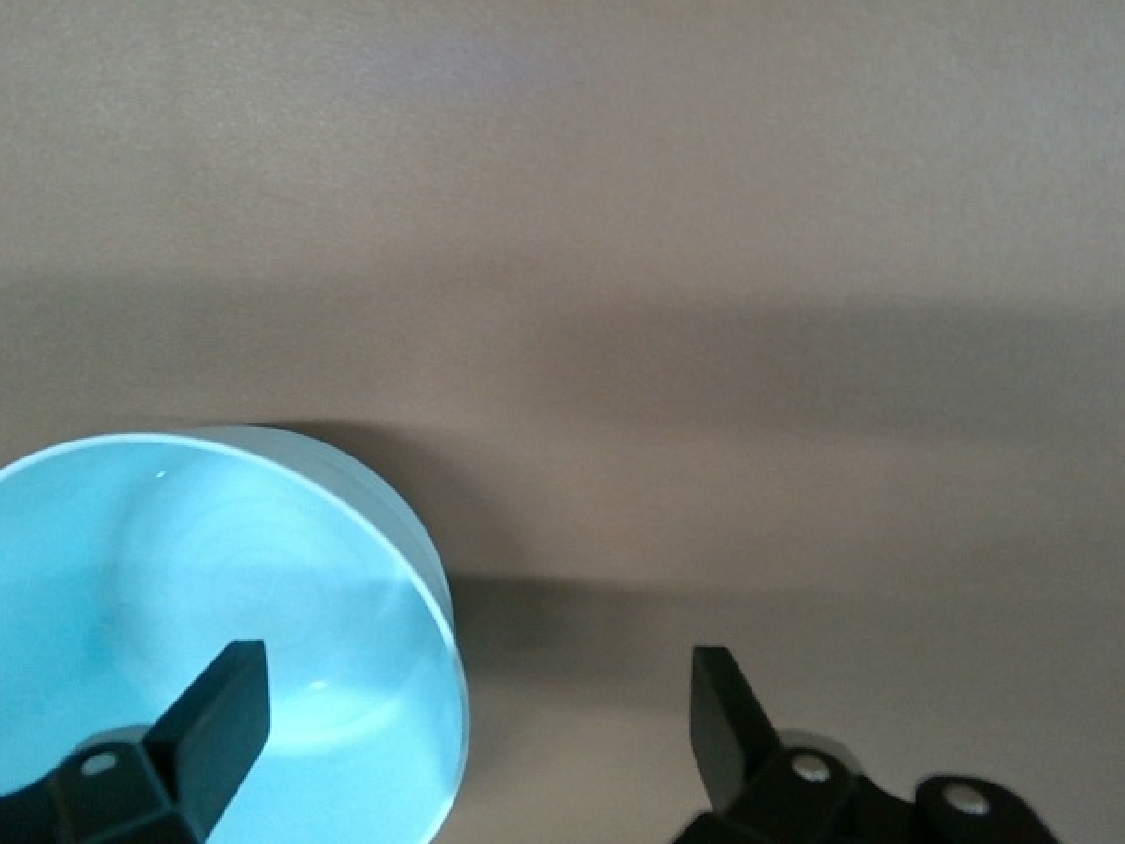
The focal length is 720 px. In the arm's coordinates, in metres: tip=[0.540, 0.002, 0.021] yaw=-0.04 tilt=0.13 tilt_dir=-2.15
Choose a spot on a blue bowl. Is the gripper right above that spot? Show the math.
Blue bowl: pixel (108, 559)
Spot straight below the gripper: (497, 606)
Offset right in the image ≈ -0.101 m
Offset up in the image ≈ 0.014 m
Image right, in the arm's axes = (cos(yaw), sin(yaw)) = (cos(-0.04), sin(-0.04)) = (0.999, -0.040)
Image up, in the arm's axes = (-sin(yaw), cos(yaw)) = (0.040, 0.999)
Move = offset right × image right + offset up × image up = -0.101 × (0.999, -0.040) + 0.014 × (0.040, 0.999) = (-0.100, 0.018) m
Goal = tip + move = (0.540, 0.002) + (-0.100, 0.018) = (0.440, 0.020) m
Length of the move = √((-0.100)² + 0.018²) = 0.102 m
Lined up (within 0.02 m)? 0.102 ≥ 0.02, so no
